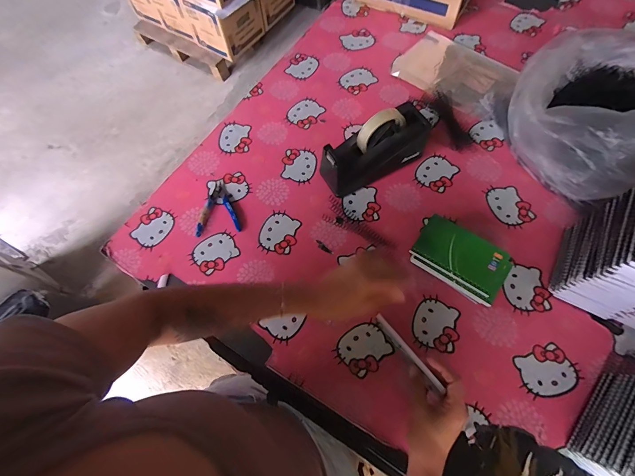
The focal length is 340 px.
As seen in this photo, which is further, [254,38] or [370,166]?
[254,38]

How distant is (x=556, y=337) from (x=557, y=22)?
808mm

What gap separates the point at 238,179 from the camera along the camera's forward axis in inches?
27.99

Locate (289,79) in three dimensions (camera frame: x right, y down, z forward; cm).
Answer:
(-7.0, -39.2, 83.1)

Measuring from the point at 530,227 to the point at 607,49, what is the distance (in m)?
0.402

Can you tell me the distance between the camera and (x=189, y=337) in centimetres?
44.7

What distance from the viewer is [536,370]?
526 millimetres

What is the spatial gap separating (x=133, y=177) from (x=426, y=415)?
1956 mm

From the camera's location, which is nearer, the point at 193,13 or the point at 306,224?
the point at 306,224

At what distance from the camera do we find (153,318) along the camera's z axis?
0.408 meters

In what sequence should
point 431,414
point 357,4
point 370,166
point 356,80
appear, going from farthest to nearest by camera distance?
1. point 357,4
2. point 356,80
3. point 370,166
4. point 431,414

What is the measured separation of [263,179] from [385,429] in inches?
19.88

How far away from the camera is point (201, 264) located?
2.072 feet

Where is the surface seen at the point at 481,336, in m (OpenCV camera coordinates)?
(0.269, 0.162, 0.550)

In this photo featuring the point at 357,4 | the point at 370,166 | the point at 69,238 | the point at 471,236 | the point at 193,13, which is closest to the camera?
the point at 471,236

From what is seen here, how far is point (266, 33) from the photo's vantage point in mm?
2251

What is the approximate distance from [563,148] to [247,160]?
59.6 cm

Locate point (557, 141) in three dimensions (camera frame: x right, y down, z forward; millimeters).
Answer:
(411, -165, 577)

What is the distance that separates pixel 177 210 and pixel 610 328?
2.628 ft

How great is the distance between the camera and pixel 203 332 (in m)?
0.446

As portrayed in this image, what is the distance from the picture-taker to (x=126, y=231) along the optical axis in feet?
2.232

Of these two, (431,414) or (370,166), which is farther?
(370,166)

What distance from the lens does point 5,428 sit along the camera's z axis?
183mm
